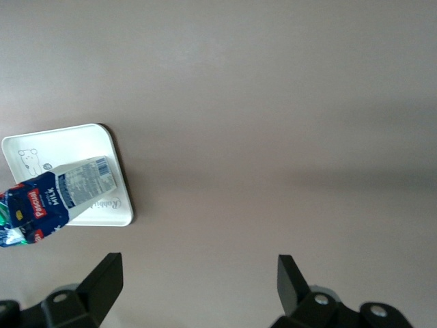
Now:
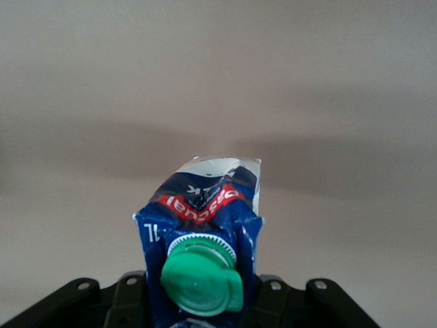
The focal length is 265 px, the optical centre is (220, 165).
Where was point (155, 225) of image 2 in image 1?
moved
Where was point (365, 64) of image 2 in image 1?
out of view
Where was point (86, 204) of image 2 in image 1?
[218, 231]
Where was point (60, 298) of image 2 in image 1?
on the gripper
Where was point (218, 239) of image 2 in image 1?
moved
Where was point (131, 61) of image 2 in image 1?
[270, 81]
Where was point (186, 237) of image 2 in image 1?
moved
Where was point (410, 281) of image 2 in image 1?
out of view
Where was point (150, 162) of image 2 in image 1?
[287, 184]
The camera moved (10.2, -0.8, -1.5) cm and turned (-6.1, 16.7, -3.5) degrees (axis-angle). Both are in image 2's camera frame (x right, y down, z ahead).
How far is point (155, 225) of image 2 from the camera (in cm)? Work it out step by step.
Same point in image 1: it moved, so can't triangulate
Depth ≈ 11.1 cm
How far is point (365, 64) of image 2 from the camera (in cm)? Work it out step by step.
Same point in image 1: out of view, so can't triangulate
Depth ≈ 37.4 cm
